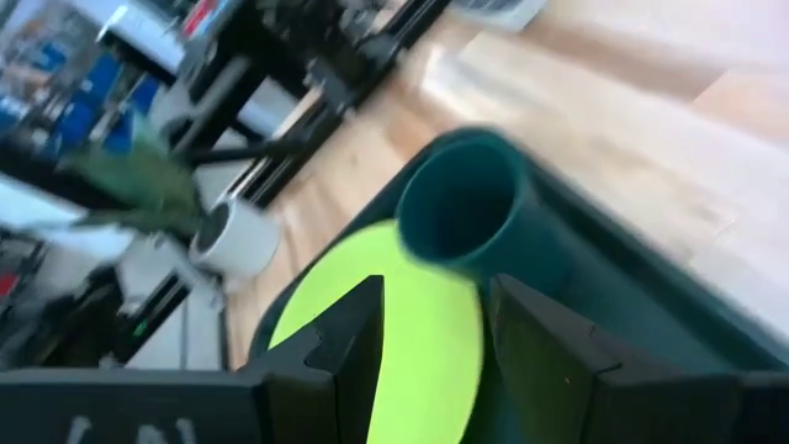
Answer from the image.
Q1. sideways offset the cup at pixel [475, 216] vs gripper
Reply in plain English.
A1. The side offset from the fingertips to the cup at pixel [475, 216] works out to 43 mm to the right.

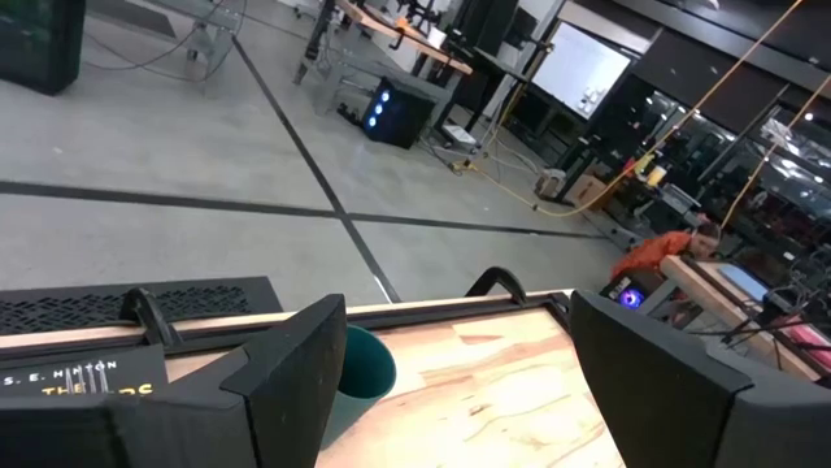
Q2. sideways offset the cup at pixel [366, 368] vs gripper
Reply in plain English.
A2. The side offset from the fingertips to the cup at pixel [366, 368] works out to 62 mm to the left.

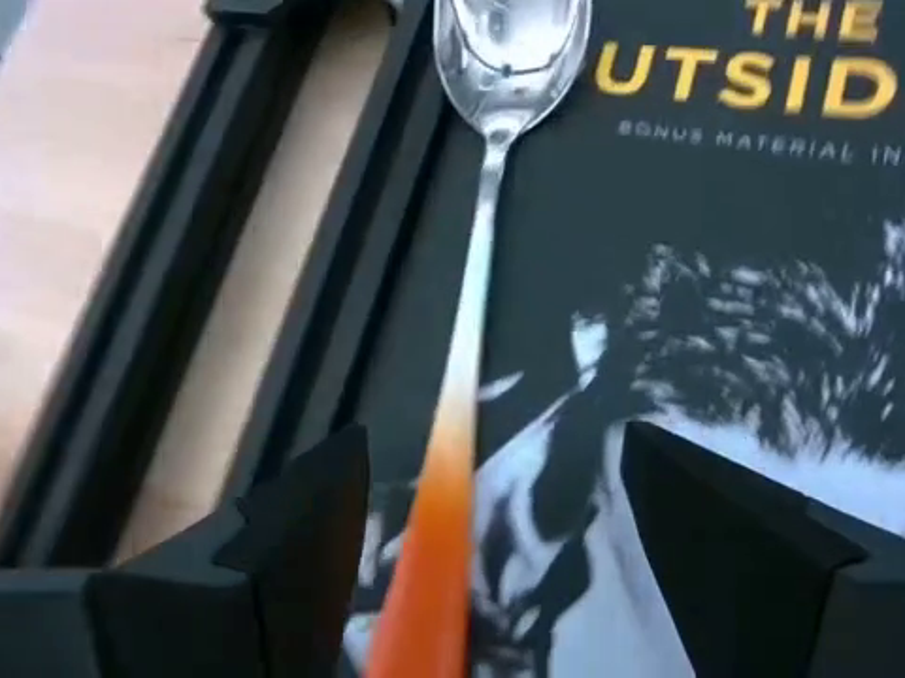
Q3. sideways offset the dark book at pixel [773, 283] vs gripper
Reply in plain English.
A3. The side offset from the fingertips to the dark book at pixel [773, 283] works out to 49 mm to the right.

